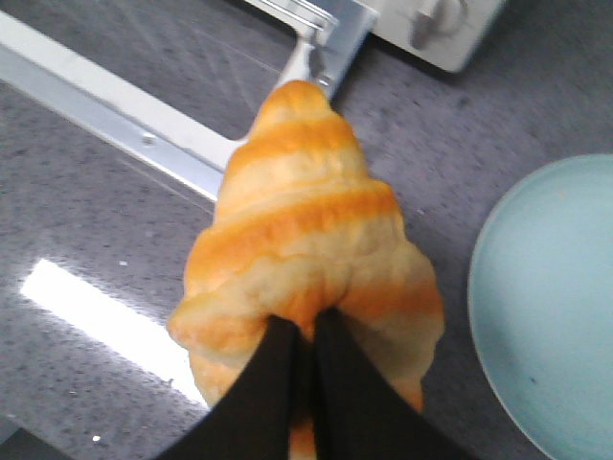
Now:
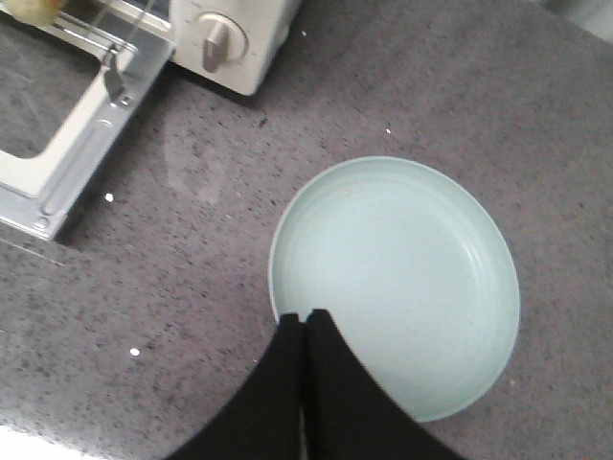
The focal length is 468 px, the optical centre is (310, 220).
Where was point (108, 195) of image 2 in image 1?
hidden
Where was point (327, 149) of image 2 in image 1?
[538, 137]
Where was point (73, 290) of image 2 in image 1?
hidden
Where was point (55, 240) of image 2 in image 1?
hidden
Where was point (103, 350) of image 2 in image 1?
hidden
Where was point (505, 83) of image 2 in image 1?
out of view
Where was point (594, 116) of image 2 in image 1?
out of view
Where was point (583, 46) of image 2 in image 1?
out of view
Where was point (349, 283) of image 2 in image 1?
[550, 301]
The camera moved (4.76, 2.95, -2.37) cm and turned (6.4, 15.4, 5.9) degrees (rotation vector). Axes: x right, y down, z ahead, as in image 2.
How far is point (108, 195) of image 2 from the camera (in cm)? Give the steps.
Match in image 1: hidden, so can't triangulate
Depth by eye: about 33.5 cm
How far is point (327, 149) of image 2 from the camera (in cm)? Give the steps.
Match in image 1: (538, 137)
Lens distortion: small
Corrected for the turn = (538, 137) rotated by (-6.4, -15.4, -5.9) degrees = (389, 180)
Shift in x = 389 - 327 = 62 px
Pixels from centre = 389 - 310 = 79 px
Depth = (focal length * move right - pixels from centre * move ahead) / shift = (468 * 4.76 - 79 * (-2.37)) / 62 = (2227.68 - (-187.23)) / 62 = 2414.91 / 62 = 39.0 cm
